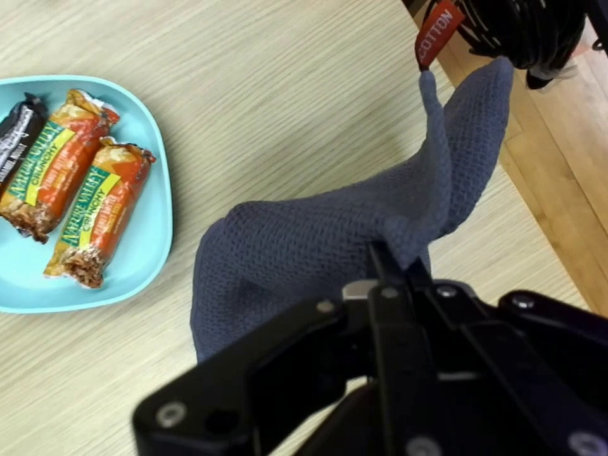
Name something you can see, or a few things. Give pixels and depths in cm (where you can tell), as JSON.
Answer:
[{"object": "cloth", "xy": [292, 247]}, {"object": "light blue bowl", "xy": [13, 282], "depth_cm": 39.6}]

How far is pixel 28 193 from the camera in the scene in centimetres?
36.5

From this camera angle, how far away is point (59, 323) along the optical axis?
0.41 metres

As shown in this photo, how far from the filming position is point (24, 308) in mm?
375

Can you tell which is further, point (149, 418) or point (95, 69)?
point (95, 69)

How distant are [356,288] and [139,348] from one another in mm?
338

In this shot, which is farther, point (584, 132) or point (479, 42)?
point (584, 132)

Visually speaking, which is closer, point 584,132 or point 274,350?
point 274,350

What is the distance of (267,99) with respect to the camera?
40.5 cm

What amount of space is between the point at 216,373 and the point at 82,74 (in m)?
0.38

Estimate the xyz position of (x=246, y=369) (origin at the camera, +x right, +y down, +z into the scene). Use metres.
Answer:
(-0.012, 0.029, 0.096)

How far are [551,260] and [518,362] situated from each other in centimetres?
39.9

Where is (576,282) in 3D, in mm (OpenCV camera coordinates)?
(719, 145, 1219)

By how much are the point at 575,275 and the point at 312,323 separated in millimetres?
1319

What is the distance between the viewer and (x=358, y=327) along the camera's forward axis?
0.388ft

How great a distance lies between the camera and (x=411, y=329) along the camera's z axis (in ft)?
0.33

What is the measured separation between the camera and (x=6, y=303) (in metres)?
0.38

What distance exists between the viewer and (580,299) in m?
0.44
